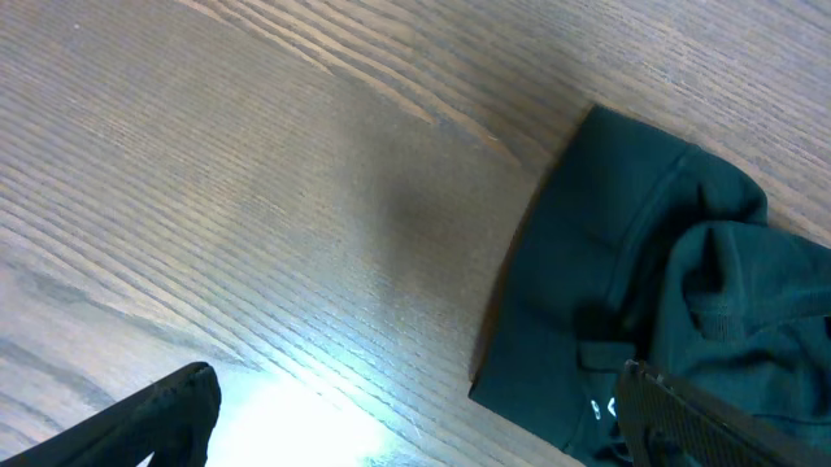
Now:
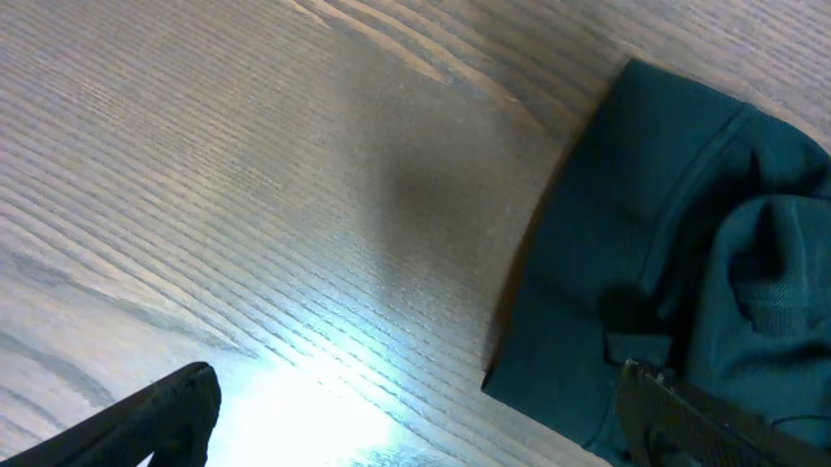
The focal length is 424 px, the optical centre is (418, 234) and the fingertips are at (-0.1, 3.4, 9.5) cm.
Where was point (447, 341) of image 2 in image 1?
[436, 354]
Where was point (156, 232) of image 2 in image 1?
[170, 254]
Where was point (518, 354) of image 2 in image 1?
[501, 365]
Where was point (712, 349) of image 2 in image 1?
[670, 354]
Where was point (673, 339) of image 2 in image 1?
[636, 346]
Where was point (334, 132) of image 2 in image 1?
[335, 166]
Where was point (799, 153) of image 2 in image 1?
[737, 186]
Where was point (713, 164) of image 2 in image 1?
[667, 194]
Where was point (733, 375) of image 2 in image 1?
[691, 377]
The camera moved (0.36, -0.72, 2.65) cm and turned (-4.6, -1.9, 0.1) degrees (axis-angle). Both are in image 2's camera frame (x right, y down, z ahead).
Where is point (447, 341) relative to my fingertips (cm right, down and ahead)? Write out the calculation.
Same point in image 1: (436, 354)
Lens distortion: small
Corrected for the turn = (436, 354) rotated by (4.6, 1.9, -0.1) degrees = (450, 318)
Shift in y = 318 - 341 = -23 px
Pixels from centre = 318 - 234 = 84 px
Depth = (focal length × move down - pixels from centre × move ahead) / shift = (424 × (-0.72) - 84 × 2.65) / (-23) = (-305.28 - 222.6) / (-23) = -527.88 / (-23) = 23.0 cm
Right of the camera = (x - centre x) × depth / focal length = (447 - 418) × 23.0 / 424 = 1.6 cm
Down from the camera = (y - centre y) × depth / focal length = (341 - 234) × 23.0 / 424 = 5.8 cm
Offset = (right, down, depth) - fingertips = (1.6, 5.8, 23.0) - (-0.1, 3.4, 9.5) = (1.7, 2.4, 13.5) cm
Between the fingers? no
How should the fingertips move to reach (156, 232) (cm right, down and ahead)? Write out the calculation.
Same point in image 1: (170, 254)
Lens distortion: small
Corrected for the turn = (170, 254) rotated by (4.6, 1.9, -0.1) degrees = (189, 220)
Shift in x = 189 - 156 = 33 px
Pixels from centre = 189 - 418 = -229 px
Depth = (focal length × move right - pixels from centre × move ahead) / shift = (424 × 0.36 - (-229) × 2.65) / 33 = (152.64 - (-606.85)) / 33 = 759.49 / 33 = 23.0 cm
Right of the camera ≈ -14.4 cm
Down from the camera ≈ -0.1 cm
Offset = (right, down, depth) - fingertips = (-14.4, -0.1, 23.0) - (-0.1, 3.4, 9.5) = (-14.3, -3.5, 13.5) cm
Between the fingers? no
